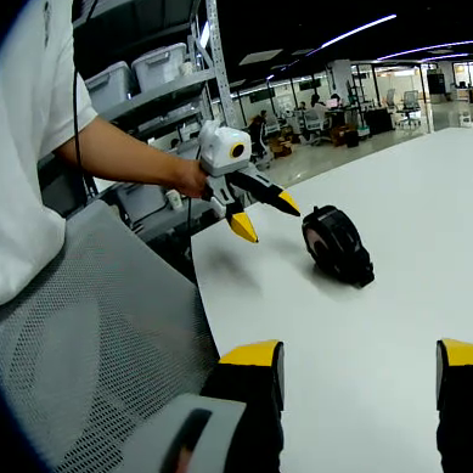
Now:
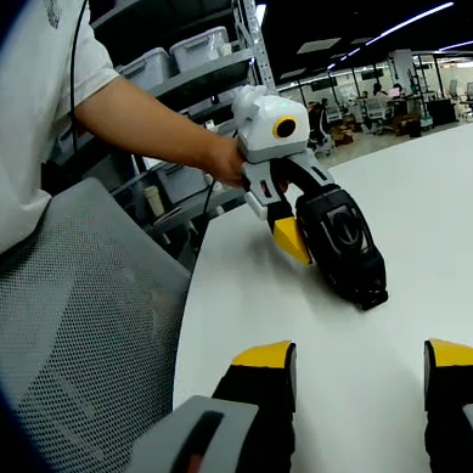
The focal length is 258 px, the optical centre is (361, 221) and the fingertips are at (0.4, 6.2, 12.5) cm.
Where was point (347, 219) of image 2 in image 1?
[347, 233]
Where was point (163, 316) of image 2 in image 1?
[181, 321]
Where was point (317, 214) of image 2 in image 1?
[328, 227]
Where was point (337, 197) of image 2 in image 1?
[337, 215]
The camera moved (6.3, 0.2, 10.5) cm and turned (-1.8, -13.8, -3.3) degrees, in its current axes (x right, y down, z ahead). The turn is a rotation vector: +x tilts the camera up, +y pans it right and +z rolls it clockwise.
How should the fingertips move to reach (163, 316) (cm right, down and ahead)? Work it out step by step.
In image 1: (181, 321)
Lens distortion: too large to triangulate
Estimated depth ~ 22.7 cm
Right of the camera ~ -23.9 cm
Down from the camera ~ 11.4 cm
Offset = (right, down, depth) - fingertips = (-23.9, 11.4, 22.7) - (0.4, 6.2, 12.5) = (-24.3, 5.2, 10.2) cm
Between the fingers? no
